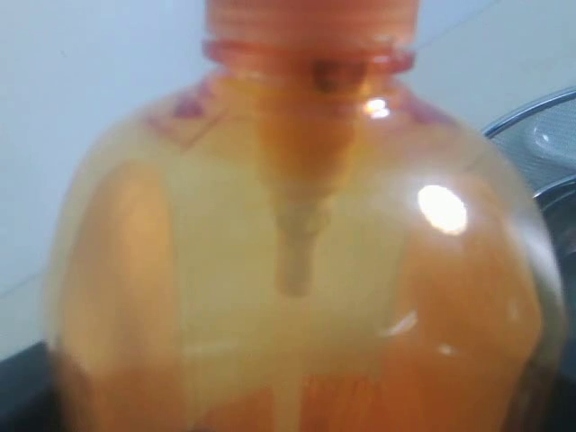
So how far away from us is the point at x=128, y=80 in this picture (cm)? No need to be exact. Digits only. 44
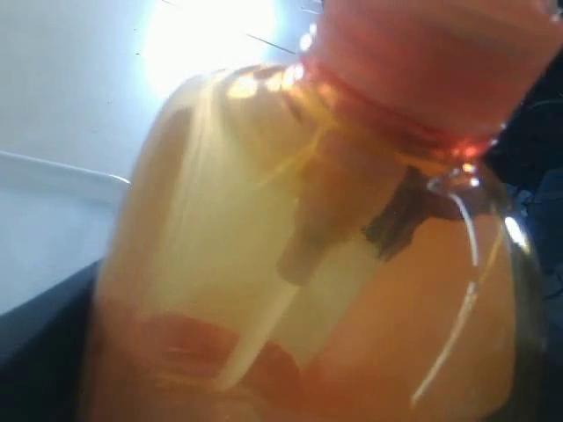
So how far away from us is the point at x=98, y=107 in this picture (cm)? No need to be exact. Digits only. 38
